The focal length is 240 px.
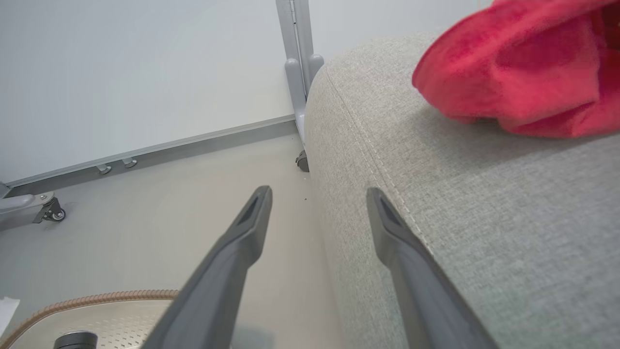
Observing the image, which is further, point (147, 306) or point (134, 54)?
point (134, 54)

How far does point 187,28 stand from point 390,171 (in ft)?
2.01

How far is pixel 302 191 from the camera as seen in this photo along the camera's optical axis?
1.938ft

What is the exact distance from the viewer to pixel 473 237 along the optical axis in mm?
104

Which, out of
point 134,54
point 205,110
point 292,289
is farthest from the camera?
point 205,110

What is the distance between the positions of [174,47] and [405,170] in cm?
63.8

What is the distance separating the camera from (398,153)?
0.15 metres

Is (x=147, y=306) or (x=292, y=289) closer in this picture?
(x=147, y=306)

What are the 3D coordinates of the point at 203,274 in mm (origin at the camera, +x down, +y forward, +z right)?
(28, 65, -29)

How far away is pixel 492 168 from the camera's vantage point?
11.7 centimetres

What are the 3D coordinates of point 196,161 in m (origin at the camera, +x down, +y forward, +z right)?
(-0.039, 0.746, -0.357)

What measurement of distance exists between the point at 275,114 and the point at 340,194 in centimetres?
58.6

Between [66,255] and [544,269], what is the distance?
2.754ft

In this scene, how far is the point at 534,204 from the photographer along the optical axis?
0.10 meters

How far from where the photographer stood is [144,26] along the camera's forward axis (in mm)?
516

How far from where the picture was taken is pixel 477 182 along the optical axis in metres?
0.12

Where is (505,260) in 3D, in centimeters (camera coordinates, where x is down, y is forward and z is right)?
(3.5, 9.3, 7.9)

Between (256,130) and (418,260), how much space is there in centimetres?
75.4

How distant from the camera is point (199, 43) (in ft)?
1.84

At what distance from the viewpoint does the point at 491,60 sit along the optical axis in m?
0.09

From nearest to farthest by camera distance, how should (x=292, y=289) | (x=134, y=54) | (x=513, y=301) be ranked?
(x=513, y=301) → (x=292, y=289) → (x=134, y=54)

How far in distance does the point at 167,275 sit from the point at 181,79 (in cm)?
47.1

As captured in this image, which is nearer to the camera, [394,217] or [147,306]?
[394,217]
